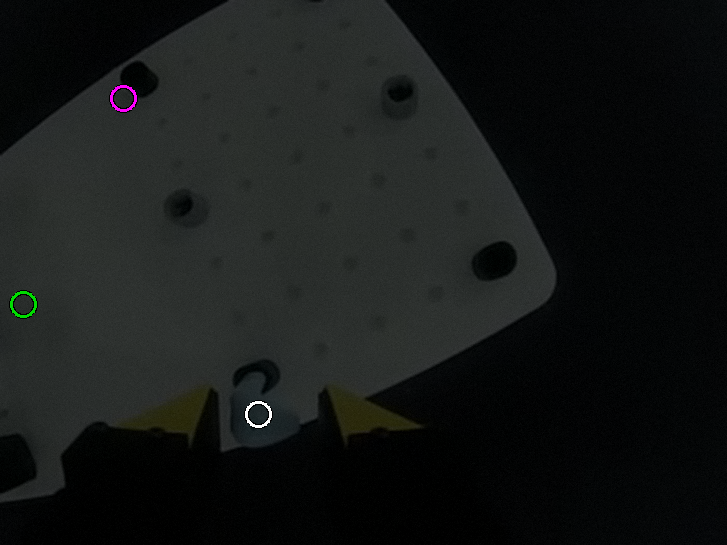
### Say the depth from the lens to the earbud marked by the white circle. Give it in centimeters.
Around 10.3 centimeters.

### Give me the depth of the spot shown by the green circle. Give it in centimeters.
It's about 14.4 centimeters away.

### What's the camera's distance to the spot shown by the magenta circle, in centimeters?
Approximately 15.1 centimeters.

